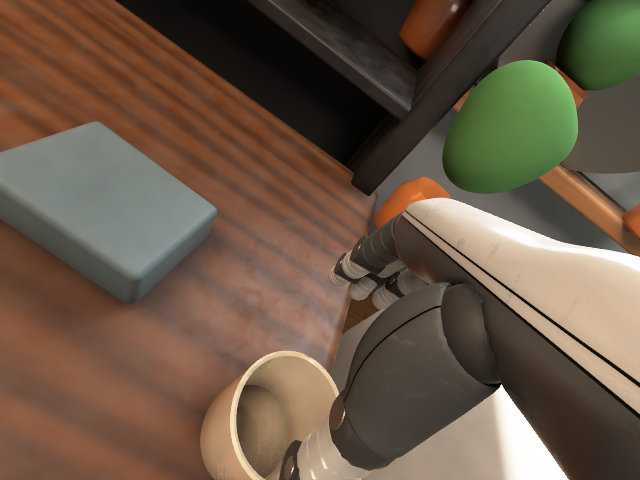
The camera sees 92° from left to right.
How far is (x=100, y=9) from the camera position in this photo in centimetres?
52.9

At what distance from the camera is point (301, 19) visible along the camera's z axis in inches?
19.28

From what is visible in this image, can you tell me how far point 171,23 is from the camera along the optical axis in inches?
31.64

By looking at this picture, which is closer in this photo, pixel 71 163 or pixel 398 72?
pixel 71 163

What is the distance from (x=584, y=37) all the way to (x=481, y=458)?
75.8 cm

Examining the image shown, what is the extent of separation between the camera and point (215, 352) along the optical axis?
310mm

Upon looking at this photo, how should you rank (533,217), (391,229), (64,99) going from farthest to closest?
(533,217), (64,99), (391,229)

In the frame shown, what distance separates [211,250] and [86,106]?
0.838 ft

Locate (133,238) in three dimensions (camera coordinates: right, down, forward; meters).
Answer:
(-0.165, -0.001, 0.271)

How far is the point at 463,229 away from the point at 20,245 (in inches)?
14.28

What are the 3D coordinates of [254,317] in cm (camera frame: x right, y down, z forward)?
(-7.5, 8.9, 35.3)

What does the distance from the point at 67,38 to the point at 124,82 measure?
0.10 meters

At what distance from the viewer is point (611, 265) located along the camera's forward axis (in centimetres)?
7.0

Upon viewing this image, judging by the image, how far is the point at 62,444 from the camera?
22.2 cm

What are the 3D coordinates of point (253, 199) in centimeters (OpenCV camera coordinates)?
(-9.9, -6.1, 45.9)

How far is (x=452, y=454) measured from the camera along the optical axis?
404mm

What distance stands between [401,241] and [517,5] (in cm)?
43.8

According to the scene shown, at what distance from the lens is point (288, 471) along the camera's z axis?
148mm

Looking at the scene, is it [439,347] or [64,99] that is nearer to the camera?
[439,347]

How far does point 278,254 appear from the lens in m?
0.42

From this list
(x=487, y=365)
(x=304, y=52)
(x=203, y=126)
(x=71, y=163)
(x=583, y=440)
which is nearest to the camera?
(x=583, y=440)

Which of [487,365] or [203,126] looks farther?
[203,126]

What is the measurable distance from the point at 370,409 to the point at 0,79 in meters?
0.53
